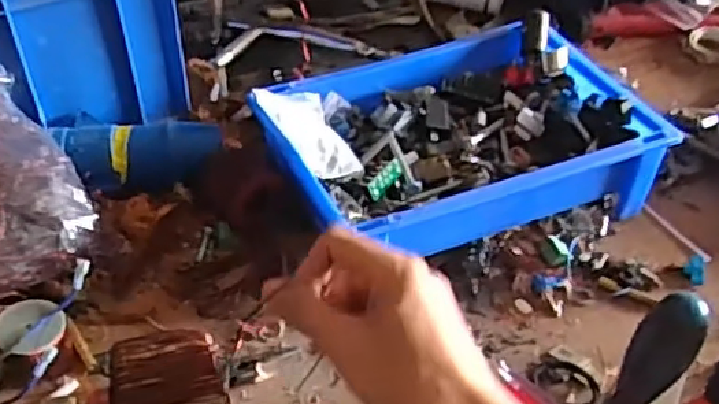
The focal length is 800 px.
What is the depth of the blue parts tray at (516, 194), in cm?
71.8
